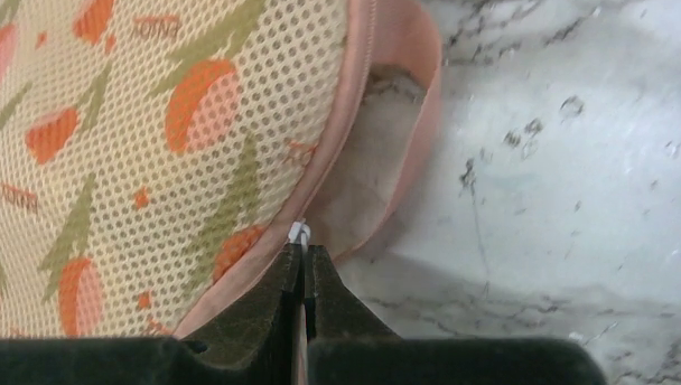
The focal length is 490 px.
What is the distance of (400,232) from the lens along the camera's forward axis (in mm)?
167

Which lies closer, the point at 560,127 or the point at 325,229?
the point at 560,127

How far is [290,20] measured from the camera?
0.124m

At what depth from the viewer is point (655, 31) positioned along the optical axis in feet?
0.452

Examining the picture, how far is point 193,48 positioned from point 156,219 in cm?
5.0

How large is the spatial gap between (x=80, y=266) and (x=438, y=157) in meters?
0.121

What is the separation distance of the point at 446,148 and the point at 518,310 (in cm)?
5.6

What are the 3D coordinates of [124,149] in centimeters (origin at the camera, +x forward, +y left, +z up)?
(14.3, 6.5, 1.3)

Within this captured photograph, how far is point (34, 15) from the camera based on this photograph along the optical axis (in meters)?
0.173

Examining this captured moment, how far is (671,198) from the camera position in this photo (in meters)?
0.138

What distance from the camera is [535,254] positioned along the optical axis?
15.1 cm

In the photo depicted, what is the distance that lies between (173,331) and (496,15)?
14.0cm

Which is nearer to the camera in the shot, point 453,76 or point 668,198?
point 668,198

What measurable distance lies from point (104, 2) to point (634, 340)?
0.195 meters

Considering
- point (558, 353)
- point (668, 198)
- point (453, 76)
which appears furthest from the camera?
point (453, 76)

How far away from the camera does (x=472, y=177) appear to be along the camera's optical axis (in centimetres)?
15.7

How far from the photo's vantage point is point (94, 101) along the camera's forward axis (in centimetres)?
15.2

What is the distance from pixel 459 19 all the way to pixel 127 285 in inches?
5.27

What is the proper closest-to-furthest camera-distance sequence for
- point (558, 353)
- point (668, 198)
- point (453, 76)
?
point (558, 353), point (668, 198), point (453, 76)

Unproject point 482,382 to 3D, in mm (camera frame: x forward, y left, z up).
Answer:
(33, -9, -13)

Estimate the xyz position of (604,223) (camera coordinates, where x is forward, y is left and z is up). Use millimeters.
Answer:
(144, -77, -9)

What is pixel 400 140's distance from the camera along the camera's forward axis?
0.165 m

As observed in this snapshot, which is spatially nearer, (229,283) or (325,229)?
(229,283)
